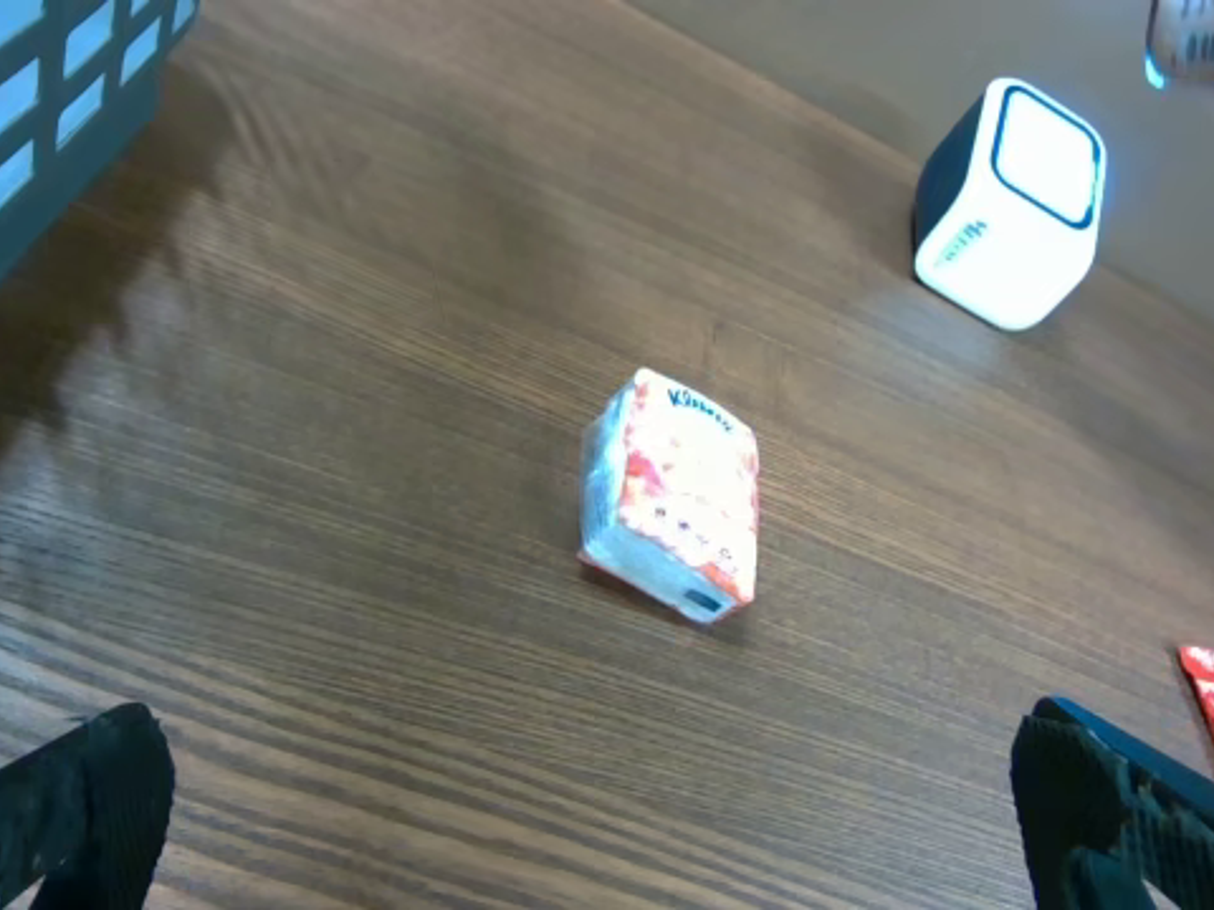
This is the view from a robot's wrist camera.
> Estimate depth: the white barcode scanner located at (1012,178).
17.8 in
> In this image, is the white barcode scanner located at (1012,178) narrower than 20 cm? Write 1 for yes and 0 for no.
1
